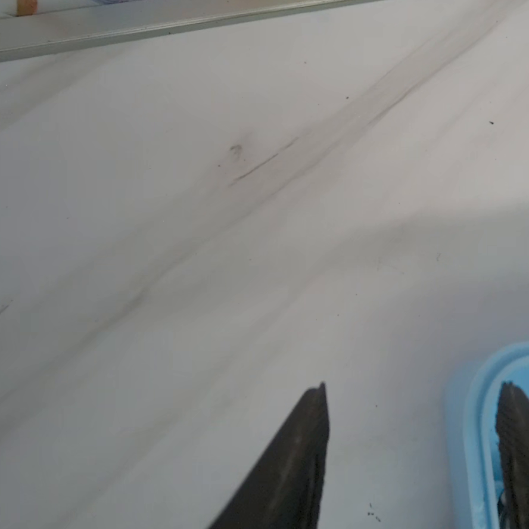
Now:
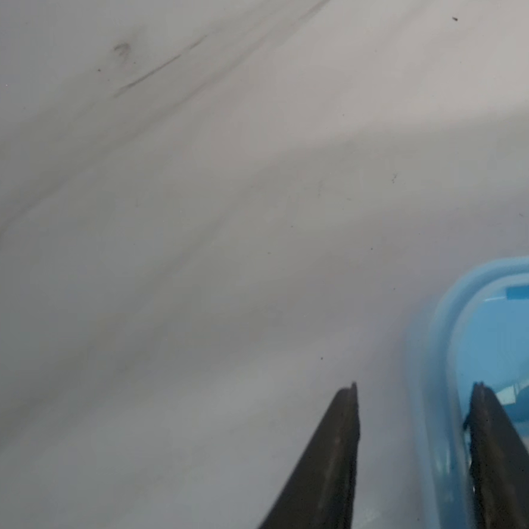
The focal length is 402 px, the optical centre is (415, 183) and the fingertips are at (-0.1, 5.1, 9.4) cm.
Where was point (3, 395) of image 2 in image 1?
[140, 417]
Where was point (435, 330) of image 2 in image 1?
[473, 395]
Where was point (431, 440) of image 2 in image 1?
[468, 485]
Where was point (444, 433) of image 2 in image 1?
[479, 478]
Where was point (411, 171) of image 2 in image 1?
[453, 252]
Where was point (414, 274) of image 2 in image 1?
[454, 342]
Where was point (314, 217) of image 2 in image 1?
[374, 288]
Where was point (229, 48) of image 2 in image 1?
[314, 148]
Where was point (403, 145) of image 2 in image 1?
[447, 229]
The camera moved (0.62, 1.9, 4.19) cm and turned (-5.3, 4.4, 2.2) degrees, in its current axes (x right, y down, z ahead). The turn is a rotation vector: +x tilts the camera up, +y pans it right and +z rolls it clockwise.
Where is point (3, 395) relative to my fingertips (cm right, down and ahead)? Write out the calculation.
In image 1: (140, 417)
Lens distortion: small
With the camera's turn undone = (140, 417) rotated by (5.3, -4.4, -2.2) degrees = (116, 392)
Shift in x = 116 - 3 = 113 px
Pixels from centre = 116 - 415 = -299 px
Depth = (focal length · move right - pixels from centre · move ahead) / shift = (402 · 0.62 - (-299) · 4.19) / 113 = (249.24 - (-1252.81)) / 113 = 1502.05 / 113 = 13.3 cm
Right of the camera ≈ -13.7 cm
Down from the camera ≈ 6.6 cm
Offset = (right, down, depth) - fingertips = (-13.7, 6.6, 13.3) - (-0.1, 5.1, 9.4) = (-13.6, 1.5, 3.9) cm
If I closed now, would that point be between the fingertips? no
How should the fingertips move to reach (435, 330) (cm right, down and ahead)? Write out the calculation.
In image 1: (473, 395)
Lens distortion: small, but non-square pixels can throw off triangulation
Depth ≈ 9.5 cm
Right of the camera ≈ 0.5 cm
Down from the camera ≈ 3.3 cm
Offset = (right, down, depth) - fingertips = (0.5, 3.3, 9.5) - (-0.1, 5.1, 9.4) = (0.6, -1.8, 0.1) cm
If I closed now, would that point be between the fingertips? maybe
